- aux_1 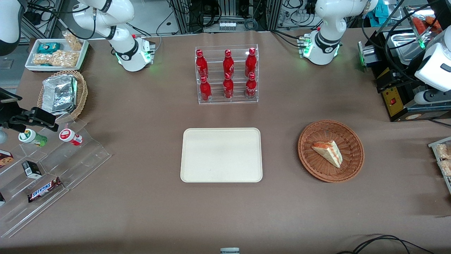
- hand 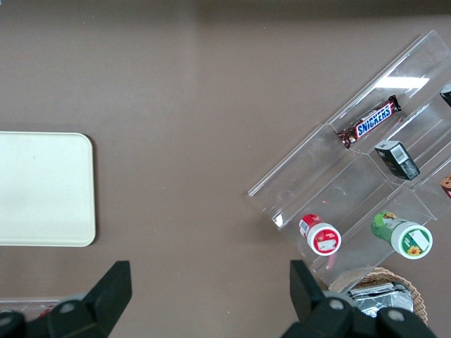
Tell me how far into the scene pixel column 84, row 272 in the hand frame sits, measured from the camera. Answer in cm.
Somewhere near 64.3 cm.

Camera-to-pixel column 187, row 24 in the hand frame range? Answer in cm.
Approximately 57.7 cm.

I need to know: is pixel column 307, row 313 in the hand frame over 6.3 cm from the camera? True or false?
true

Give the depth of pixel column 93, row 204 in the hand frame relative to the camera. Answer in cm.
About 61.9 cm.

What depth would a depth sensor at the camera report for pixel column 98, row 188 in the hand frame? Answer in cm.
Close to 61.7 cm.

